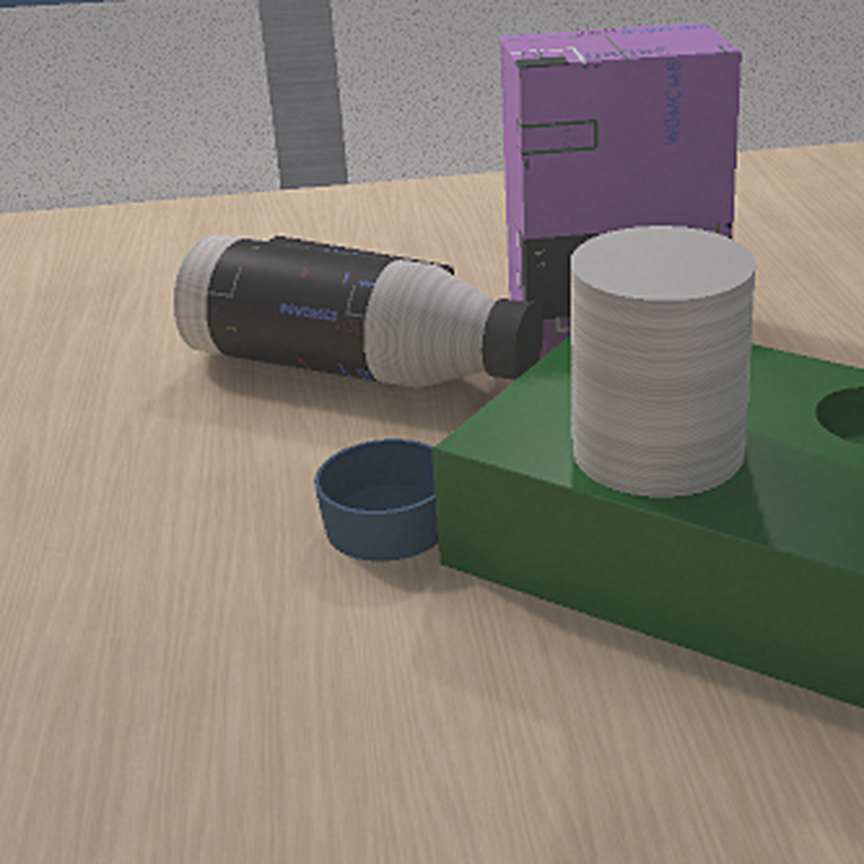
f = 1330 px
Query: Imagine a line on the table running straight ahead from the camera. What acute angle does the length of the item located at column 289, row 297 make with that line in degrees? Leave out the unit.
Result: 63
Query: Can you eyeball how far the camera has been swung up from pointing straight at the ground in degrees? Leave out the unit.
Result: 59
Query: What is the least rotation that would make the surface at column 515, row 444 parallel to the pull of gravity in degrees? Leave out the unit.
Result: 90
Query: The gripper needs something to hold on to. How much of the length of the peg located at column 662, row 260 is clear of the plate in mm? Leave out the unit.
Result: 61
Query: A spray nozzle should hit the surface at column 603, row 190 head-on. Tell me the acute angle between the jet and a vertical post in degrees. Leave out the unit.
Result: 90
